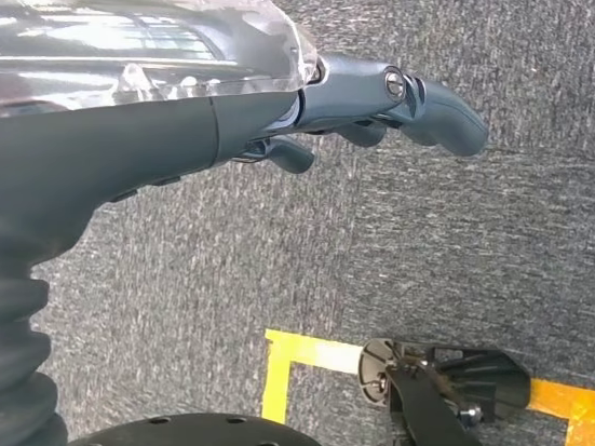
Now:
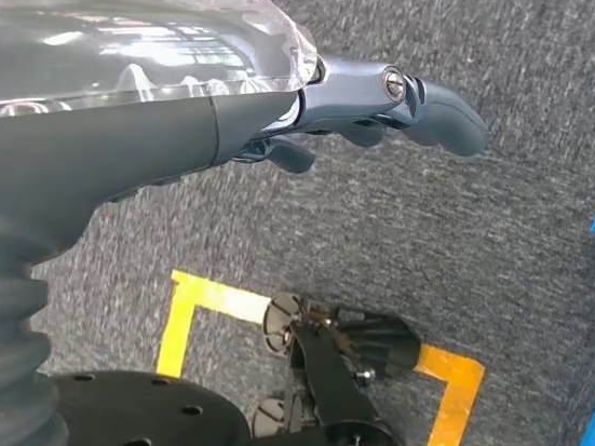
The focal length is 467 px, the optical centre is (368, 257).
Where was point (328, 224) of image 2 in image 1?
[412, 261]
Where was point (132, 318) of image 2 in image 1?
[233, 381]
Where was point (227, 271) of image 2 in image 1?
[317, 324]
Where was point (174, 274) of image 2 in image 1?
[267, 333]
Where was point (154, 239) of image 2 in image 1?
[246, 301]
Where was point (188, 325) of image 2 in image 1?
[286, 383]
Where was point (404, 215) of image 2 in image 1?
[490, 241]
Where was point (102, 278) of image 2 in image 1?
[203, 345]
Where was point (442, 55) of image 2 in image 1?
[503, 71]
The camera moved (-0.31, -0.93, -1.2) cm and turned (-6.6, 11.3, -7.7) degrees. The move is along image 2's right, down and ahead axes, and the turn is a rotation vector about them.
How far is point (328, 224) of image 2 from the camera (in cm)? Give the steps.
In image 1: (412, 261)
Lens distortion: small
Corrected for the turn = (412, 261) rotated by (6.6, -11.3, 7.7) degrees = (322, 207)
Disparity in y = 207 - 224 = -17 px
Pixels from centre = 207 - 257 = -50 px
Depth = (focal length · move down - pixels from centre · move ahead) / disparity = (467 · (-0.93) - (-50) · (-1.2)) / (-17) = (-434.31 - 60) / (-17) = -494.31 / (-17) = 29.1 cm
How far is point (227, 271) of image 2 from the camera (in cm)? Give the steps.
In image 1: (317, 324)
Lens distortion: small
Corrected for the turn = (317, 324) rotated by (6.6, -11.3, 7.7) degrees = (216, 257)
Disparity in y = 257 - 271 = -14 px
Pixels from centre = 257 - 257 = 0 px
Depth = (focal length · move down - pixels from centre · move ahead) / disparity = (467 · (-0.93) - 0 · (-1.2)) / (-14) = (-434.31 - 0) / (-14) = -434.31 / (-14) = 31.0 cm
